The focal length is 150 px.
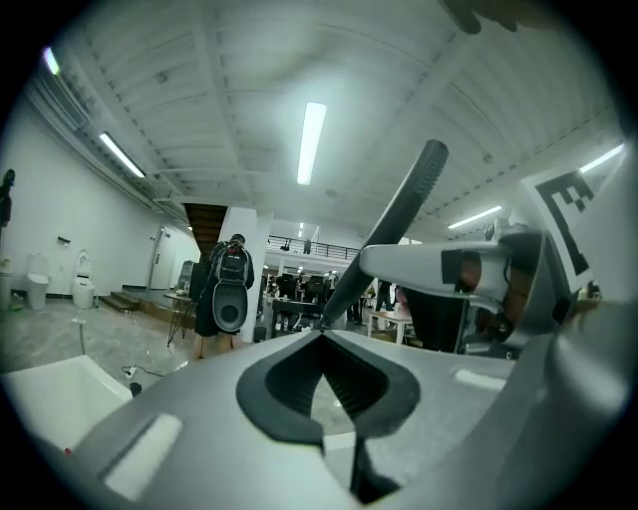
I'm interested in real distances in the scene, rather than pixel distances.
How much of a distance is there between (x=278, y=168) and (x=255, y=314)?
8.433ft

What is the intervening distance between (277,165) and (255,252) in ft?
5.321

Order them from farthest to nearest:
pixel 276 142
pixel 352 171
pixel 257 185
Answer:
pixel 257 185, pixel 352 171, pixel 276 142

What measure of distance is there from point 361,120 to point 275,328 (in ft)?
10.415

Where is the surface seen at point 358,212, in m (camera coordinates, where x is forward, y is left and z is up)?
(3.311, -0.890, 0.980)

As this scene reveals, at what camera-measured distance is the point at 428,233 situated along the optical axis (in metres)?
3.707

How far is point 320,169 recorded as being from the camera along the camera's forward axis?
7.198 feet

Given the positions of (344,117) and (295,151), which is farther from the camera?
(295,151)

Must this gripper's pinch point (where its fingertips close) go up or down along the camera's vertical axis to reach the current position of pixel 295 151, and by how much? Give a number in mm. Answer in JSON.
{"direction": "up", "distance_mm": 1528}

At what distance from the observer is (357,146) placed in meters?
1.690

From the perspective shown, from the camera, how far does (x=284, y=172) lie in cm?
231.8

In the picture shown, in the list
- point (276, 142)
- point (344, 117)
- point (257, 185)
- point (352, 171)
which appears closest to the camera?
point (344, 117)

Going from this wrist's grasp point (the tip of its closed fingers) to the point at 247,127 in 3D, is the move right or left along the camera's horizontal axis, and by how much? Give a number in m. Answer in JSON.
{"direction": "left", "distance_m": 0.922}

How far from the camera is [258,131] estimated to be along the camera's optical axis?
5.064ft

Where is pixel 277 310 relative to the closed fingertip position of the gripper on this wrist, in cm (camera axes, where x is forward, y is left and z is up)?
(224.2, 69.9, -85.7)

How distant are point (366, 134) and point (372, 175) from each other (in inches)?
29.61

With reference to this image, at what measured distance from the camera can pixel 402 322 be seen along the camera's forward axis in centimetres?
208.1

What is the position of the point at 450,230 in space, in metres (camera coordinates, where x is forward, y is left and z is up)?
(3.408, -3.658, 0.696)

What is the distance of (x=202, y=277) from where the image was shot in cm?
169.1

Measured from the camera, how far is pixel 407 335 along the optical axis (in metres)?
3.036

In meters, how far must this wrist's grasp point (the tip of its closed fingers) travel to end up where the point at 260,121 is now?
2.233

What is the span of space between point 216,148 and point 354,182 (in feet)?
7.533

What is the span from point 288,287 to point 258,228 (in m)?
1.536

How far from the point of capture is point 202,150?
1.739 m

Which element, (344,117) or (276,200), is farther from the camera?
(276,200)

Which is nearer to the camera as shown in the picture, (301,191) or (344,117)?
(344,117)

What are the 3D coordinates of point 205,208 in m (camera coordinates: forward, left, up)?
(3.261, 2.941, 1.212)
